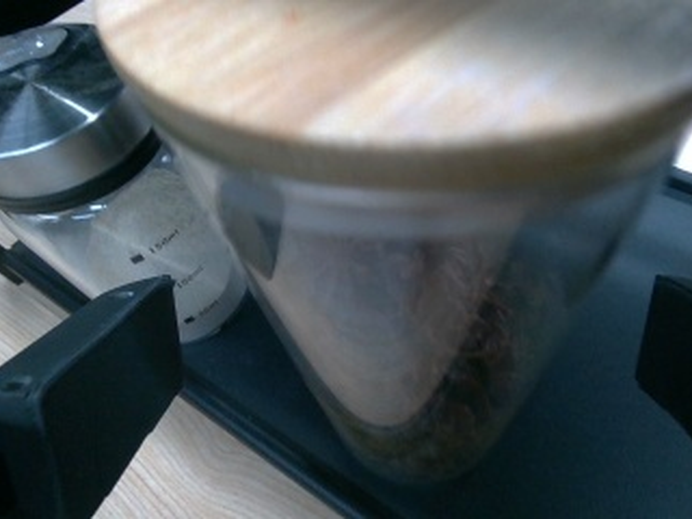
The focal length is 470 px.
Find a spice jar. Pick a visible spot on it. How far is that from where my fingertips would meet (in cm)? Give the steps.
Where the fingertips would meet: pixel (406, 286), depth ≈ 11.2 cm
Spice jar: pixel (33, 122), depth ≈ 11.3 cm
Ahead = object depth - fingertip depth = 11.3 - 11.2 = 0.1 cm
Right of the fingertips ≈ -9.0 cm
Down from the fingertips ≈ -4.0 cm
Distance = √(ahead² + right² + down²) = √(0.1² + (-9.0)² + (-4.0)²) = 9.8 cm
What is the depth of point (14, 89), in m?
0.12
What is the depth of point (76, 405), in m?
0.06
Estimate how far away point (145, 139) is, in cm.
12.7
